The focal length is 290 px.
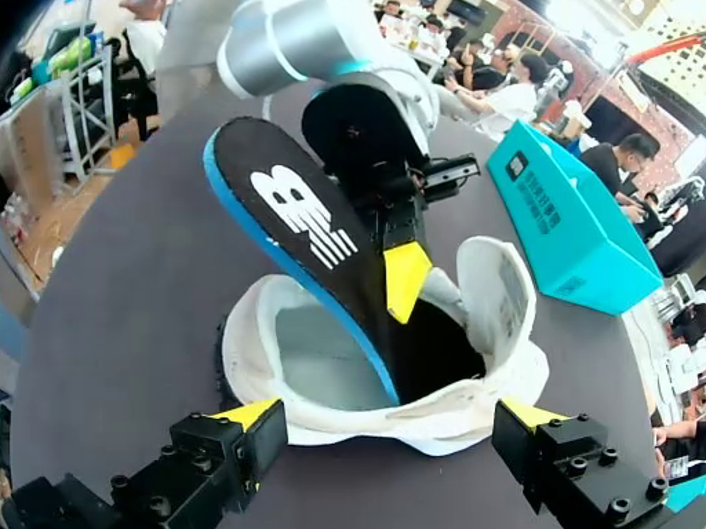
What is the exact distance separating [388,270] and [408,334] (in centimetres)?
3.8

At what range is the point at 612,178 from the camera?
1.108 meters

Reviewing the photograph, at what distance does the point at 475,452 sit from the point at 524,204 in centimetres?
41.7

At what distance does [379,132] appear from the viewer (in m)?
0.178

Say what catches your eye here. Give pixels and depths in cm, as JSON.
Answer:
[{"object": "shoe", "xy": [345, 372], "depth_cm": 19.2}, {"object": "insole", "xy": [295, 214], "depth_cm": 10.9}]

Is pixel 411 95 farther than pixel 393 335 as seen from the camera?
Yes

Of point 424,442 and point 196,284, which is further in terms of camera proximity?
point 196,284

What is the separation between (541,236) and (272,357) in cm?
43.8

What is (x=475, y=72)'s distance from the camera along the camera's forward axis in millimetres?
2167

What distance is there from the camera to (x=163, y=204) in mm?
286

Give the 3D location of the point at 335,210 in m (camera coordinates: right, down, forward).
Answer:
(-0.009, -0.027, 0.141)

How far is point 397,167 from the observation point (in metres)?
0.190

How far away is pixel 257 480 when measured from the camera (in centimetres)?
7.0

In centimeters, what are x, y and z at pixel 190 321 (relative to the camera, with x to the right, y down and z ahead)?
(-14.2, 4.5, 22.1)

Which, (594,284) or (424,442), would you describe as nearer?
(424,442)

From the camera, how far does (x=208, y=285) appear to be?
246mm

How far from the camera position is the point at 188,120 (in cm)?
40.3

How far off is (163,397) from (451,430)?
22.1 centimetres
